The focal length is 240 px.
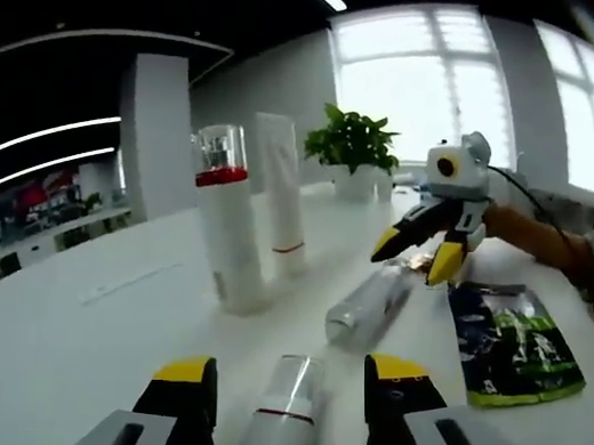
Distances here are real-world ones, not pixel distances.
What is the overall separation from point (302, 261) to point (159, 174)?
2695mm

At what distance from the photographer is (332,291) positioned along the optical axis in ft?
0.788

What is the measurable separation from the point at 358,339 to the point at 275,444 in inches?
4.46

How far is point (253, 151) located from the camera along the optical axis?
3103 millimetres

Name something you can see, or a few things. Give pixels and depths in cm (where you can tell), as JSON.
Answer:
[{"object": "white tube", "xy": [282, 194], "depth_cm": 26.5}, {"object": "desk", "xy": [79, 337]}, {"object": "clear bottle", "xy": [370, 302]}, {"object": "green packet", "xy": [507, 342]}, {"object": "red-banded bottle", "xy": [227, 223], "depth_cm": 18.9}, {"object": "white bottle", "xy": [279, 434], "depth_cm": 6.8}]

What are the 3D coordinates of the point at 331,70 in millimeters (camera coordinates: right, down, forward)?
(396, -1677, 2255)

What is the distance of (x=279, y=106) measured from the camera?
8.980 ft

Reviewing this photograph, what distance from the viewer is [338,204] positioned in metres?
0.761

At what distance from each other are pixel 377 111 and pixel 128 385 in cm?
255.2

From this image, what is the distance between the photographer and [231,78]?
9.951ft

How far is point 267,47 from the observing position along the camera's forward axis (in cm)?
258.9

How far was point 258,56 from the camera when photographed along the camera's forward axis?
2701 mm

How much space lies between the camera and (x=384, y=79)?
2.003 metres

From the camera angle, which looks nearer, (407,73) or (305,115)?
(407,73)

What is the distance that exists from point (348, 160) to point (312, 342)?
2.500 feet

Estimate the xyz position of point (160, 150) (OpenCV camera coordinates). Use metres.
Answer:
(-1.542, -0.876, 2.381)

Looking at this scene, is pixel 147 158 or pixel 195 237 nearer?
pixel 195 237
